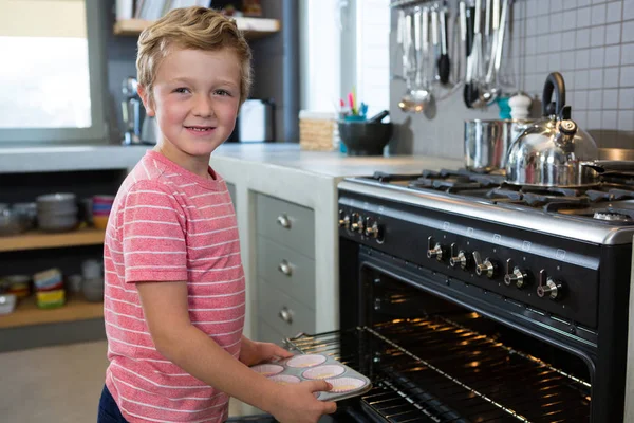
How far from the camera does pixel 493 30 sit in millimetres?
1998

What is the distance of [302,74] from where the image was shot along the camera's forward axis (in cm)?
348

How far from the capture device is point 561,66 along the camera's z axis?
177cm

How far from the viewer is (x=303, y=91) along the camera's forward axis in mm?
3475

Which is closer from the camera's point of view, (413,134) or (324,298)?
(324,298)

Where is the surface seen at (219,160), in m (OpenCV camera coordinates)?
(-0.35, -0.18, 2.62)

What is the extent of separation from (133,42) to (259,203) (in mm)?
1626

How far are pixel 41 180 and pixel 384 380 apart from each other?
2.50m

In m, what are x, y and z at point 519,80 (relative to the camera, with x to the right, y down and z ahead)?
(0.54, -0.35, 1.94)

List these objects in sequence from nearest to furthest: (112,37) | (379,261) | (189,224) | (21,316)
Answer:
(189,224)
(379,261)
(21,316)
(112,37)

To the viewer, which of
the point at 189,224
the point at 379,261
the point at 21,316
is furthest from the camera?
the point at 21,316

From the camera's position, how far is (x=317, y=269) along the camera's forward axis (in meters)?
1.81

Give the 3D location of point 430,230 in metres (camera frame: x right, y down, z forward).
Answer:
(0.20, 0.03, 1.31)

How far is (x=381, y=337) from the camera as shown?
1.55 metres

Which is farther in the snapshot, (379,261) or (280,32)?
(280,32)

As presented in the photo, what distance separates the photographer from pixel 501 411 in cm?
126

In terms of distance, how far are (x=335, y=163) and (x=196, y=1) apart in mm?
1571

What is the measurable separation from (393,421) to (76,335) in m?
2.23

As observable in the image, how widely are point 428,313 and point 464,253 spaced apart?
46 cm

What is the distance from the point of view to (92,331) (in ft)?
10.1

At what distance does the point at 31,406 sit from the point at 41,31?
5.79ft

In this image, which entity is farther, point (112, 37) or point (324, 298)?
point (112, 37)

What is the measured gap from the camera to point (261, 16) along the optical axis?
3682 millimetres
